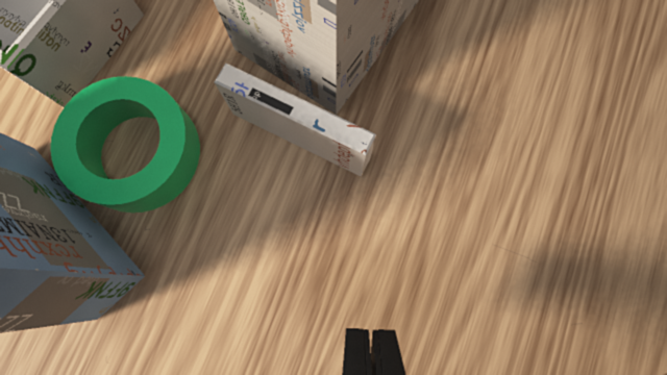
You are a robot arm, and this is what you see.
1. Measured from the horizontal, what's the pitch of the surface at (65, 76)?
roughly 90°
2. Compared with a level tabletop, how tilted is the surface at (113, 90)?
roughly 0°
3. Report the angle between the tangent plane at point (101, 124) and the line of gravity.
roughly 0°
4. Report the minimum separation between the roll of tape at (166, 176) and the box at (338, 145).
roughly 1.7 cm
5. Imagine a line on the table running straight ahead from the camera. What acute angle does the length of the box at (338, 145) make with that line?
roughly 61°
